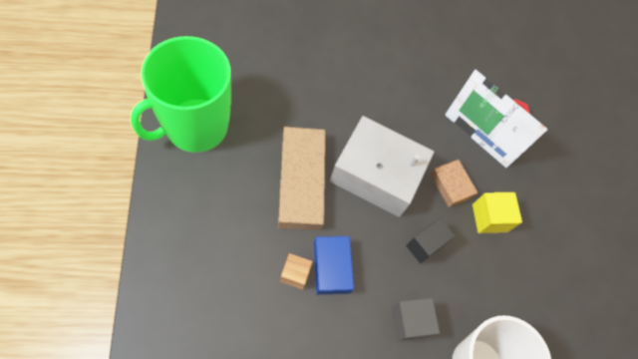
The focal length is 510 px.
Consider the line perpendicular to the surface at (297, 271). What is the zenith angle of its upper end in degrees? 0 deg
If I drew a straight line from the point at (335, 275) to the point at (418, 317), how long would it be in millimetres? 102 mm
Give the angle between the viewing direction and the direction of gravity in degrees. 25 deg
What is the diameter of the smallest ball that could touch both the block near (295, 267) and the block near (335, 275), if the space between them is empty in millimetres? 6 mm
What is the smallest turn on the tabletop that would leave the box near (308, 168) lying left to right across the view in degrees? 89 deg
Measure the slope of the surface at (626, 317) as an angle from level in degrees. 0 deg
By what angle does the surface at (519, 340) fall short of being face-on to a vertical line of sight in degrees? 81 deg
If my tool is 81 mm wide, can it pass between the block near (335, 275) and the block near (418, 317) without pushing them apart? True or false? false
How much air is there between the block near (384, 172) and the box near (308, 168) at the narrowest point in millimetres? 10 mm
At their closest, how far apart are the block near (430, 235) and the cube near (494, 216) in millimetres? 50 mm
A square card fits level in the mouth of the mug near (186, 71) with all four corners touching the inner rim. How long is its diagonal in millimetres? 90 mm
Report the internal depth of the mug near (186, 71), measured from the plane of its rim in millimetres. 115 mm
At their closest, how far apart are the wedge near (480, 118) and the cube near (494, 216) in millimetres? 57 mm
